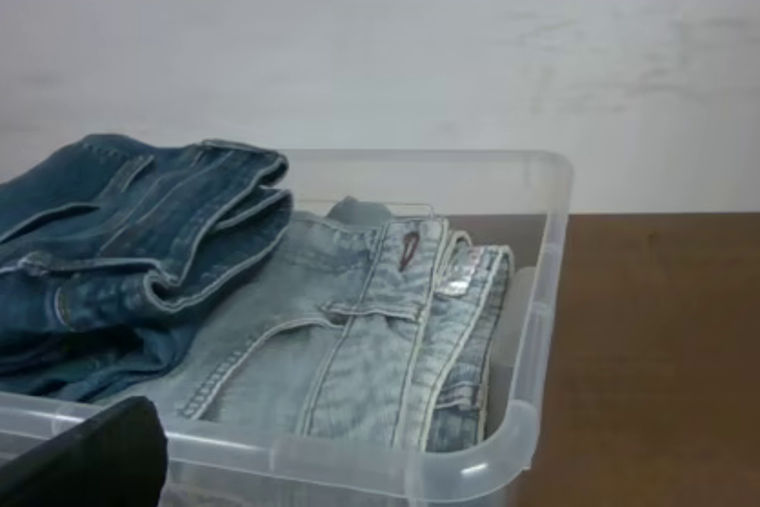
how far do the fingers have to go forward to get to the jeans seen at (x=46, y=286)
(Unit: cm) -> about 13.8 centimetres
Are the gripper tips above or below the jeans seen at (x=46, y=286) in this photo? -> below
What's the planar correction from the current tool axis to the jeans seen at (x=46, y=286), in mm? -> left 168 millimetres, down 59 millimetres
